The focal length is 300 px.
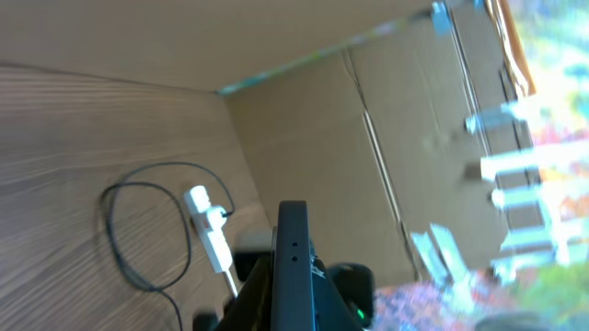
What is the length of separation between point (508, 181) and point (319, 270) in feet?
3.428

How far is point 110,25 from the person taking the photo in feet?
1.319

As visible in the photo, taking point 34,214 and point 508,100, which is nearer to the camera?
point 34,214

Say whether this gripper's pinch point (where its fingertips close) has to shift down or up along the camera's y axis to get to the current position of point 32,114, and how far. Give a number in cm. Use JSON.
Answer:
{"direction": "up", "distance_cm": 10.6}

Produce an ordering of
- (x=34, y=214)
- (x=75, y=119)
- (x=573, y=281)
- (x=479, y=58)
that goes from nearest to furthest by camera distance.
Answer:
1. (x=34, y=214)
2. (x=75, y=119)
3. (x=479, y=58)
4. (x=573, y=281)

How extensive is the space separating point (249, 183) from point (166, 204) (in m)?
0.429

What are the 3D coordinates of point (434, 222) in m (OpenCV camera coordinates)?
(0.450, 0.184, 0.962)

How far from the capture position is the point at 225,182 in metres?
0.870

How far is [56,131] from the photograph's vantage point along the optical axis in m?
0.441

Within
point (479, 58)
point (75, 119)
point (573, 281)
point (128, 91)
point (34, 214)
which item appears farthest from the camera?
point (573, 281)

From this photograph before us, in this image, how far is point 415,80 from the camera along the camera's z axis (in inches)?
35.33

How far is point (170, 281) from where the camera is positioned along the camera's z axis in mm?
558

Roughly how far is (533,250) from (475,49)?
2.139ft

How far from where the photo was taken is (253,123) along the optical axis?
1028mm

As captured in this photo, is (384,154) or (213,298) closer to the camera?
(213,298)

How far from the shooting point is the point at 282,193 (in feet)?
3.422

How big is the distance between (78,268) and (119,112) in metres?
0.293

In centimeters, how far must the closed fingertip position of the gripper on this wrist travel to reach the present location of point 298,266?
1.9

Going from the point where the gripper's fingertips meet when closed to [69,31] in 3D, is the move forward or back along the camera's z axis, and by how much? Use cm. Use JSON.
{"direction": "forward", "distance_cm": 29.0}

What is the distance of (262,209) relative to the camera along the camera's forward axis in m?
1.058

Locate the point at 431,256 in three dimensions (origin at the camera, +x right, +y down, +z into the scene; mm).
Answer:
(450, 302, 988)

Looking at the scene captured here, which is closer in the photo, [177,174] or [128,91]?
[128,91]

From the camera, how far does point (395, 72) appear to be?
904 millimetres

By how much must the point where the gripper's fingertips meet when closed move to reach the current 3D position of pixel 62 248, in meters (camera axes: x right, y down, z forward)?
(-0.312, 0.077, 0.301)

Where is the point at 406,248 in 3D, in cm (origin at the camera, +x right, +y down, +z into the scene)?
(37.0, 27.6, 99.5)

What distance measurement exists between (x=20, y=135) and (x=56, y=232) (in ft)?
0.448

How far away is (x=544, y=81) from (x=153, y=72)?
1.031m
